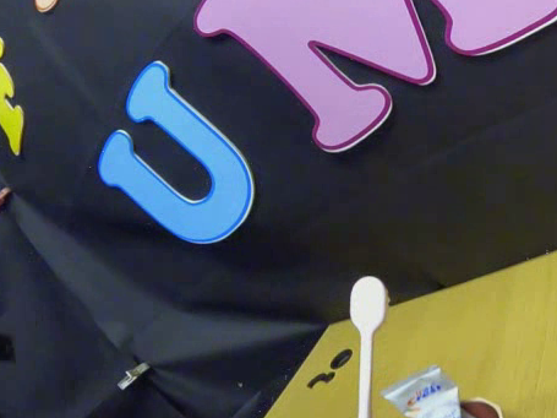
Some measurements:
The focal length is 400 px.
Q: Going by depth from the camera, is the point at (110, 209) the nearer one relative to the point at (333, 242)? Yes or no?
A: no
Q: Camera-to-point at (130, 72) range?
A: approximately 57.1 cm
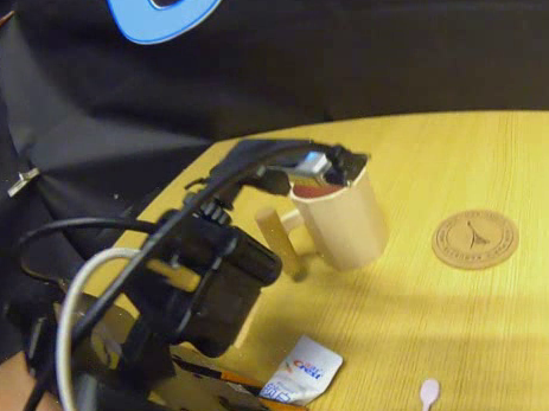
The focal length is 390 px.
Q: Going by depth from the camera, is the point at (543, 104) the nearer one relative to the point at (232, 66)? Yes or no?
A: yes
Q: Camera-to-point at (449, 58) range?
A: approximately 52.9 cm
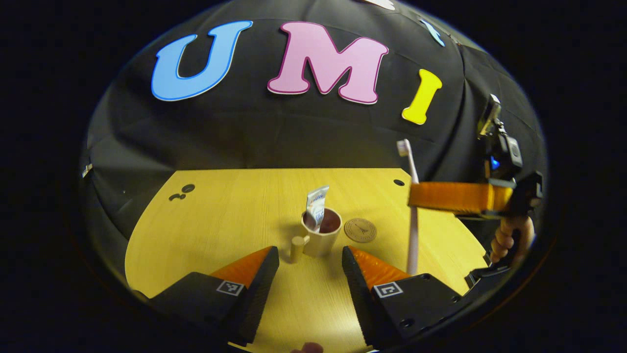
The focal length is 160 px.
Q: Going by depth from the camera, is the point at (355, 124) the nearer one relative to the point at (445, 168)? Yes or no?
A: yes
Q: Camera-to-point at (245, 105) range?
A: approximately 36.4 cm
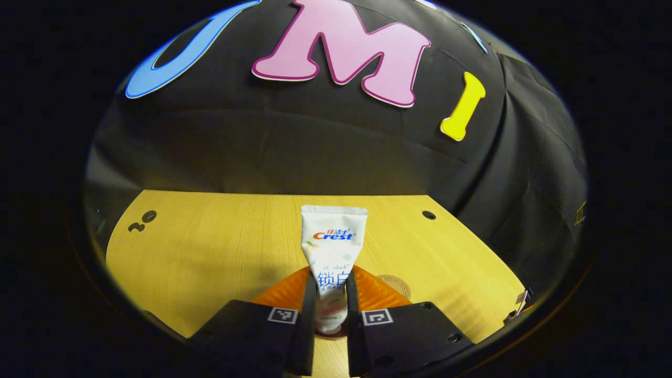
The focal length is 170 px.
Q: Going by depth from the camera, is the point at (292, 135) the nearer one relative to the point at (264, 73)? Yes or no?
A: no
Q: Camera-to-point at (320, 134) range?
A: approximately 32.3 cm
